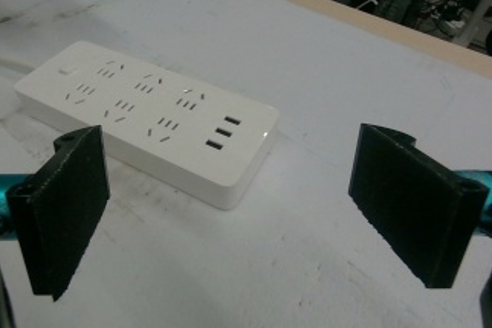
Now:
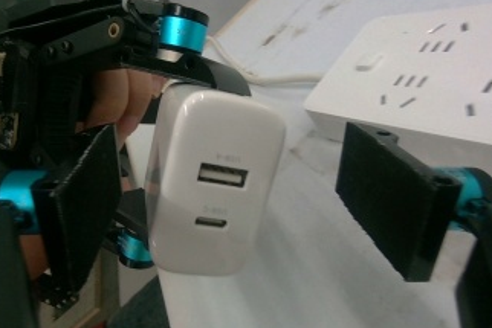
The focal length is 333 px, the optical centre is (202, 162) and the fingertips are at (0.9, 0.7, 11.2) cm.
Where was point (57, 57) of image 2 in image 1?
out of view
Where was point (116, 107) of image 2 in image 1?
out of view
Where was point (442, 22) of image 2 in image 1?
[113, 59]
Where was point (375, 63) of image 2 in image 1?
[71, 71]
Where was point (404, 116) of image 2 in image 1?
[75, 110]
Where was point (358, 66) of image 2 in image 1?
[60, 69]
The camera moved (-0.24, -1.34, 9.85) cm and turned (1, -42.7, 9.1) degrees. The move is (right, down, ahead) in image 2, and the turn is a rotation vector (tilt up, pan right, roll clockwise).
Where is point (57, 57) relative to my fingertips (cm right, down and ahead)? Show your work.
Same point in image 1: out of view, so can't triangulate
Estimated depth ≈ 13.3 cm
Right of the camera = (x − centre x) × depth ÷ focal length = (57 − 202) × 13.3 ÷ 333 = -5.8 cm
Down from the camera = (y − centre y) × depth ÷ focal length = (57 − 162) × 13.3 ÷ 333 = -4.2 cm
From the fingertips = (right, down, depth) − fingertips = (-5.8, -4.2, 13.3) − (0.9, 0.7, 11.2) = (-6.7, -4.9, 2.1) cm
If I closed now, would that point be between the fingertips? no
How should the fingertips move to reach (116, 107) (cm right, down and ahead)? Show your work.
Same point in image 1: out of view, so can't triangulate
Estimated depth ≈ 17.1 cm
Right of the camera = (x − centre x) × depth ÷ focal length = (116 − 202) × 17.1 ÷ 333 = -4.4 cm
Down from the camera = (y − centre y) × depth ÷ focal length = (107 − 162) × 17.1 ÷ 333 = -2.8 cm
From the fingertips = (right, down, depth) − fingertips = (-4.4, -2.8, 17.1) − (0.9, 0.7, 11.2) = (-5.3, -3.5, 5.9) cm
If I closed now, would that point be between the fingertips? no
